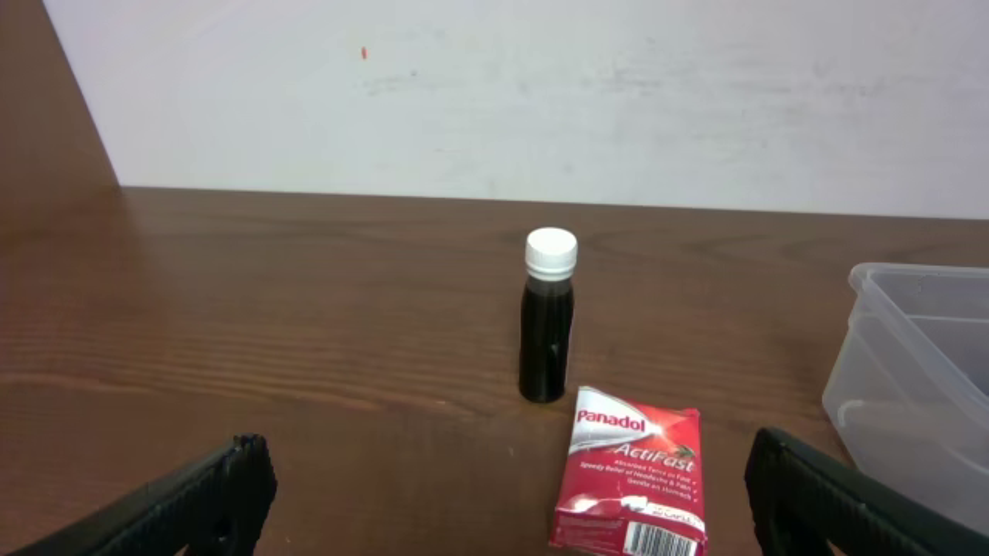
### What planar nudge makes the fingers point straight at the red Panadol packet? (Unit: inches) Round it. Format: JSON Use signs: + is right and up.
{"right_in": 2, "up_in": -5}

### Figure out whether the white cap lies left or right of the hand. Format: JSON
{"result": "right"}

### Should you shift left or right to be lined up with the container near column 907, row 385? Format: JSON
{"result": "right"}

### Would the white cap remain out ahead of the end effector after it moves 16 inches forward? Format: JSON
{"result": false}

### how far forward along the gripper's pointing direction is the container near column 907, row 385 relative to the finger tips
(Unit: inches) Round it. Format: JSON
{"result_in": 5}

